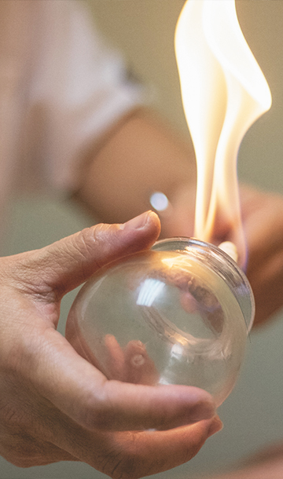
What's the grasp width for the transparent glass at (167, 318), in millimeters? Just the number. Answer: 71
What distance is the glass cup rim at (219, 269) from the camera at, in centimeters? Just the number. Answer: 27.2
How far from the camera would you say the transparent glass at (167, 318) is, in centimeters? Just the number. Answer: 25.2
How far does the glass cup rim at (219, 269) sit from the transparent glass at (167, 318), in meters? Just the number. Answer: 0.035
